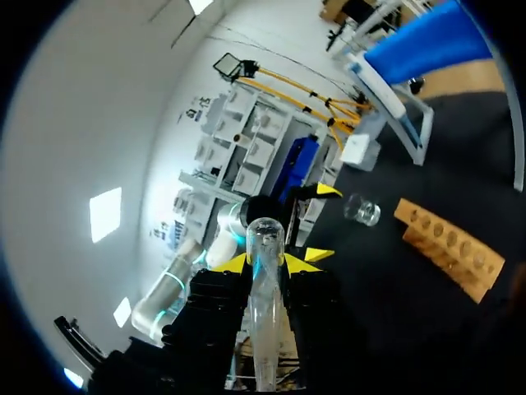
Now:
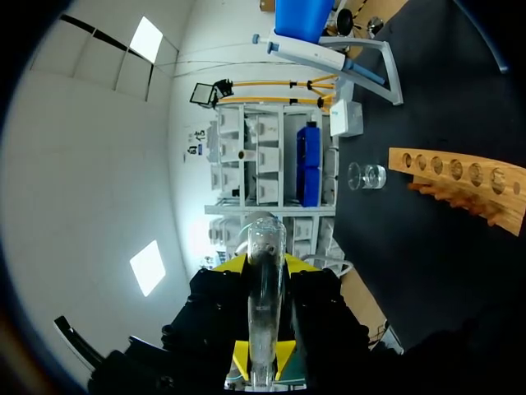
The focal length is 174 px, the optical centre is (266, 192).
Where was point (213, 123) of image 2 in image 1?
[222, 96]
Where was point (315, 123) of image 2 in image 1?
[317, 138]
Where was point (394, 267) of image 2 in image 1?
[359, 297]
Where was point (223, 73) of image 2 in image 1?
[255, 55]
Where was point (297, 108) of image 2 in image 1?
[307, 117]
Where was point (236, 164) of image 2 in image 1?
[226, 145]
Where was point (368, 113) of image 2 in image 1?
[384, 157]
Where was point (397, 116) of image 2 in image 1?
[411, 174]
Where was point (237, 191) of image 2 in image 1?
[217, 170]
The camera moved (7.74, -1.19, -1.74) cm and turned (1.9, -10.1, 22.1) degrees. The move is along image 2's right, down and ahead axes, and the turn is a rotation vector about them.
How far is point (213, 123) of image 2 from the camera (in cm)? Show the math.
Match in image 1: (222, 96)
Lens distortion: too large to triangulate
Estimated depth ≈ 221.4 cm
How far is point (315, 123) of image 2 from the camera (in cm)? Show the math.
Match in image 1: (317, 138)
Lens distortion: too large to triangulate
Estimated depth ≈ 177.1 cm
